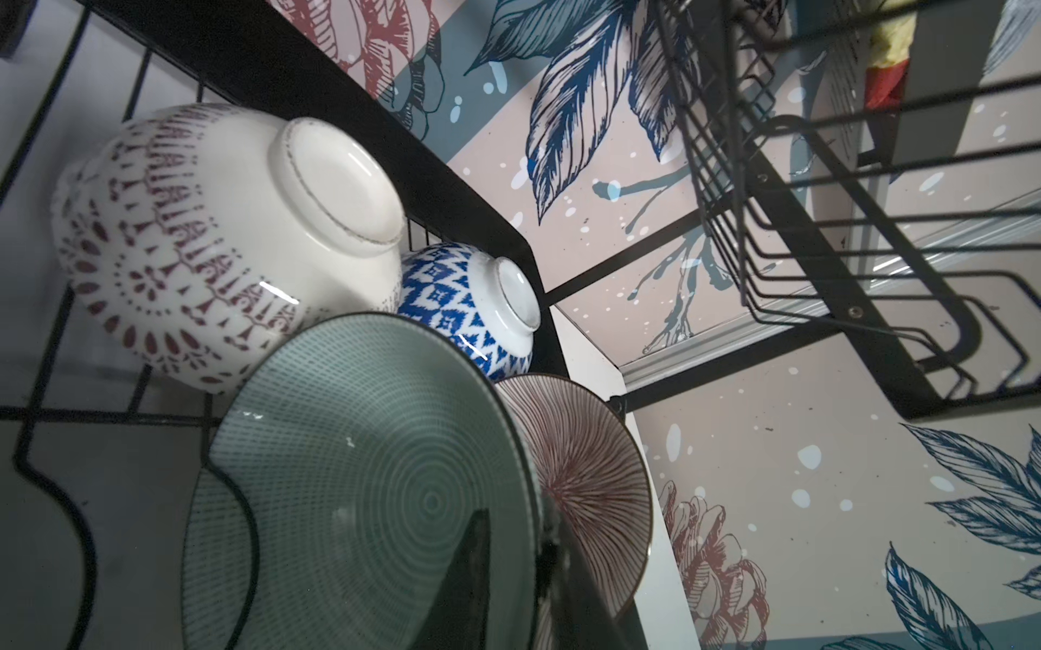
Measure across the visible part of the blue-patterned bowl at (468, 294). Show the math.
Real size ≈ 8.8 cm
Edge pixels: (411, 256), (532, 342)
Apparent size = √((532 - 411)² + (342 - 256)²) = 148 px
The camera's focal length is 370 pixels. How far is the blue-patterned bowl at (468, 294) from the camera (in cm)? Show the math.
Depth = focal length × real size / apparent size = 370 × 8.8 / 148 = 22.0 cm
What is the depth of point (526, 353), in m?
0.233
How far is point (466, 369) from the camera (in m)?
0.098
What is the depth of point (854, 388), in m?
0.572
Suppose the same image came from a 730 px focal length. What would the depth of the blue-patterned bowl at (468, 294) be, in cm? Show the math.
Depth = focal length × real size / apparent size = 730 × 8.8 / 148 = 43.4 cm
